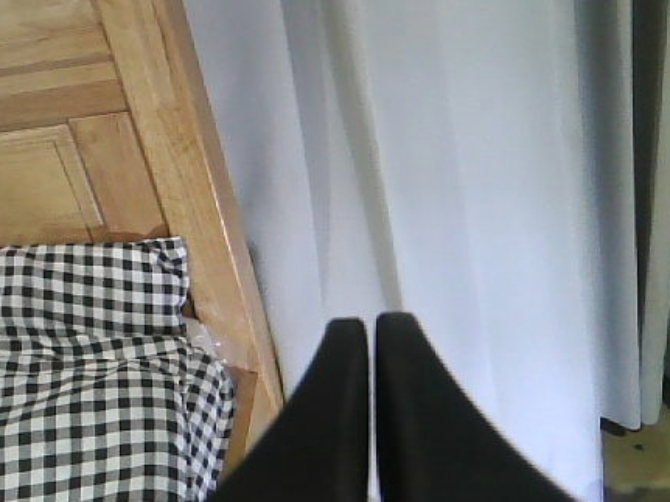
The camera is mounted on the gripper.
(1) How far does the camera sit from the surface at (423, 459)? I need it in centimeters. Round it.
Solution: 8 cm
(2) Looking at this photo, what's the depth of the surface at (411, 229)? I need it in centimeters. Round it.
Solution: 87 cm
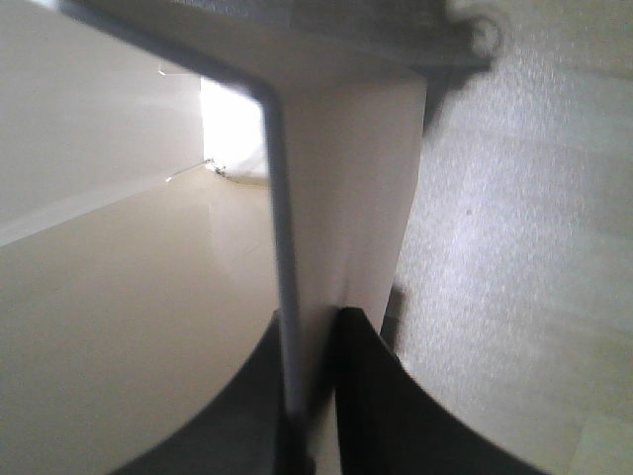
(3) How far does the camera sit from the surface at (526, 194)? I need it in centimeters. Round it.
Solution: 70 cm
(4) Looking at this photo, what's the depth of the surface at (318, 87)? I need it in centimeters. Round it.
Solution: 9 cm
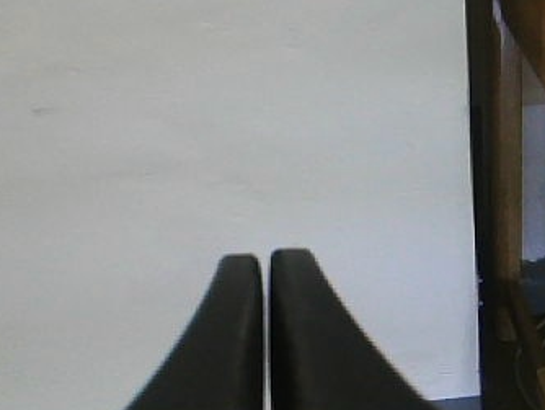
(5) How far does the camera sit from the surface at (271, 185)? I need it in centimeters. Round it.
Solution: 90 cm
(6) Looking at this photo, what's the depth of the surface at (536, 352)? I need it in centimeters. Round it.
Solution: 114 cm
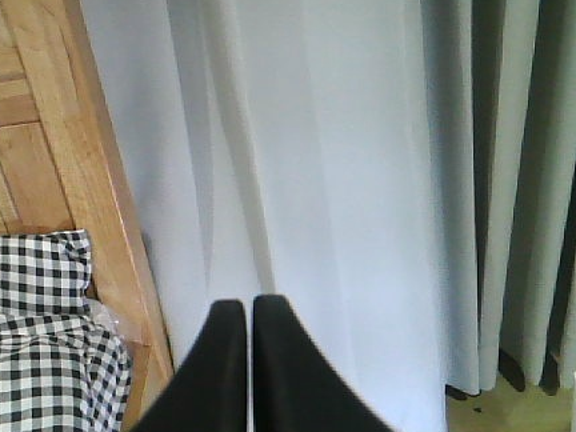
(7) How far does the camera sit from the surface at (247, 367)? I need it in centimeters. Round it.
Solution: 9 cm
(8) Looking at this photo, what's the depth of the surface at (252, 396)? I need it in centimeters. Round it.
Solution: 9 cm
